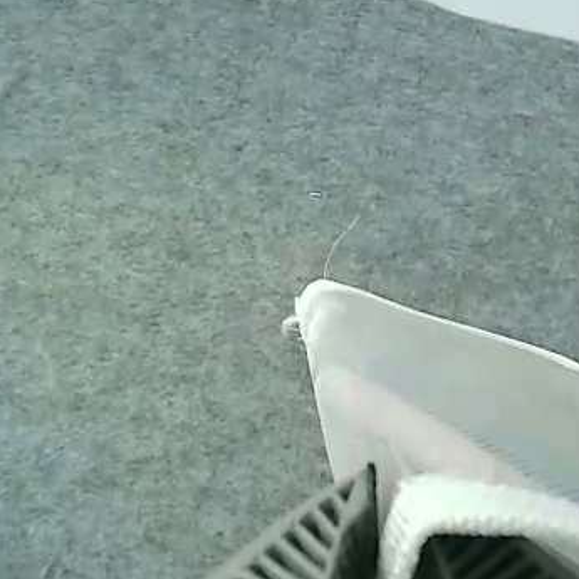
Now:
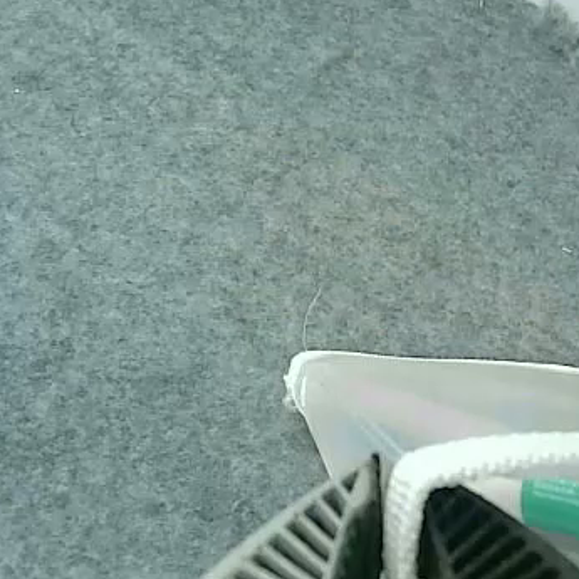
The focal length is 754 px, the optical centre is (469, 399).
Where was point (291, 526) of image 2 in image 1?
on the gripper
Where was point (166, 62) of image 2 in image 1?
out of view
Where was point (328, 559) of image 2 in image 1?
on the gripper
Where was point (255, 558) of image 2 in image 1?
on the gripper
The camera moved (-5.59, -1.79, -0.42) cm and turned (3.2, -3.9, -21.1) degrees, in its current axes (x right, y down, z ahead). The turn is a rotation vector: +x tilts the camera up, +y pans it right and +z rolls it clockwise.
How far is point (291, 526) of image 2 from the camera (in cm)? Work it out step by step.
In image 1: it moves with the camera, so can't triangulate
Depth by eye ≈ 11.6 cm
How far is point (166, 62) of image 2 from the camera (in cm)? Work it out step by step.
In image 1: out of view, so can't triangulate
Depth by eye ≈ 35.5 cm
